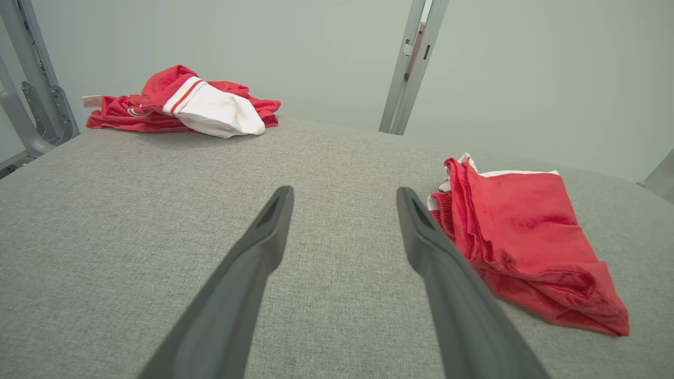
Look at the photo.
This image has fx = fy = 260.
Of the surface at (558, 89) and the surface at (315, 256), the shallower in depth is the surface at (315, 256).
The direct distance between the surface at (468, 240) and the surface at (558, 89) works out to 78.2cm.
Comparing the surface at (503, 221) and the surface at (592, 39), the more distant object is the surface at (592, 39).
